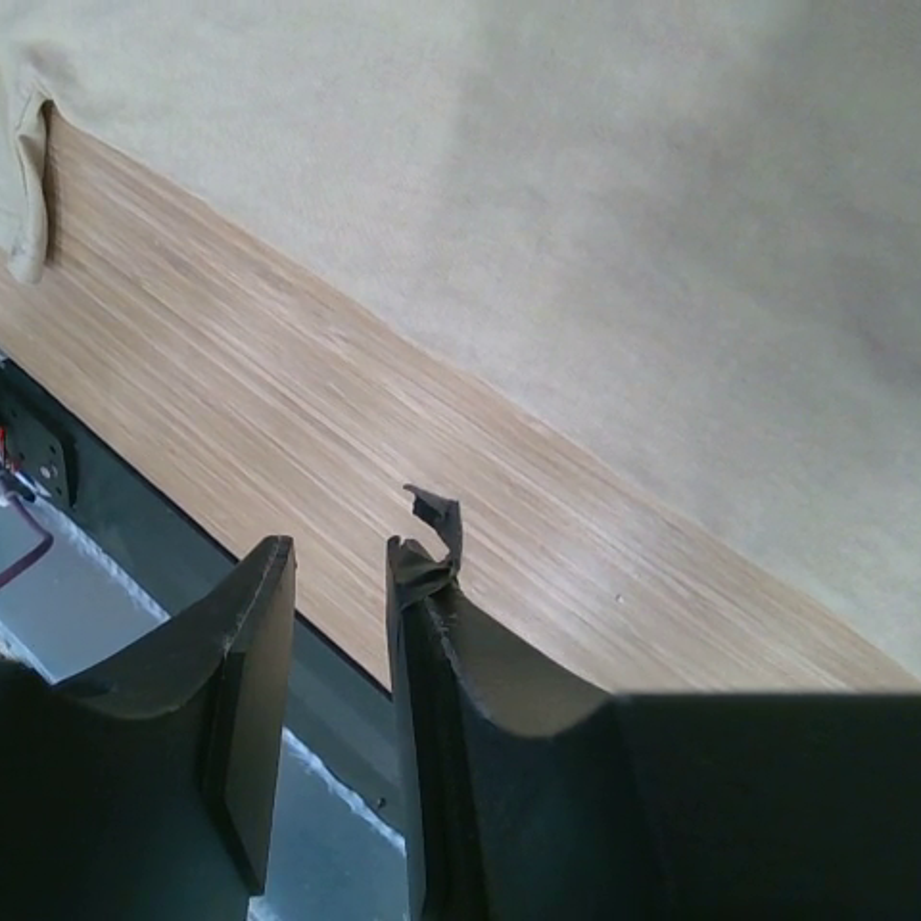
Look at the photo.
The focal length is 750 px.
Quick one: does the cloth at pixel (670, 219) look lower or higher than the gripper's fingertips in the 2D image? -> In the 2D image, the cloth at pixel (670, 219) appears higher than the gripper's fingertips.
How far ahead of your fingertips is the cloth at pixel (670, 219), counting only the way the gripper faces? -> Still 6.6 cm.
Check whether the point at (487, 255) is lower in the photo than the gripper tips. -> No.
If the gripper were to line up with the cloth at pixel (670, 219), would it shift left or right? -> Right, I think.
